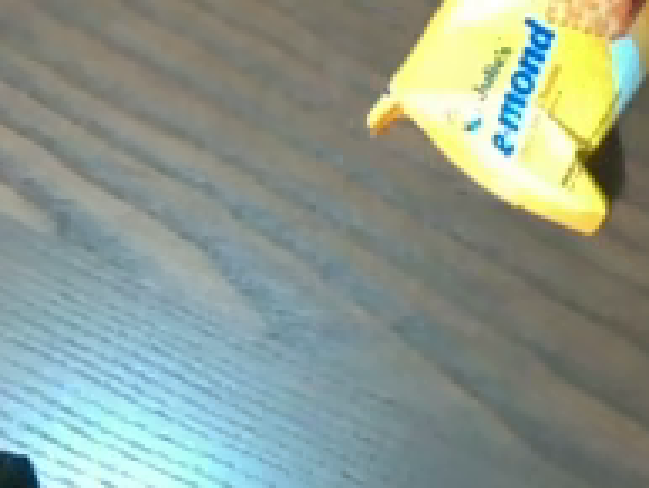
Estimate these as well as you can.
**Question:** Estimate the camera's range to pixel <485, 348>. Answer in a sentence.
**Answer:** I'd estimate 284 millimeters.

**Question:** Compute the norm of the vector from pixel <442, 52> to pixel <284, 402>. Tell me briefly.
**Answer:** Looks like 99 millimeters.

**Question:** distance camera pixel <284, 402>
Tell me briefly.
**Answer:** Roughly 293 millimeters from the viewpoint.

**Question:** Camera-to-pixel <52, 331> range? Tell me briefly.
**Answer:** Roughly 301 millimeters from the viewpoint.

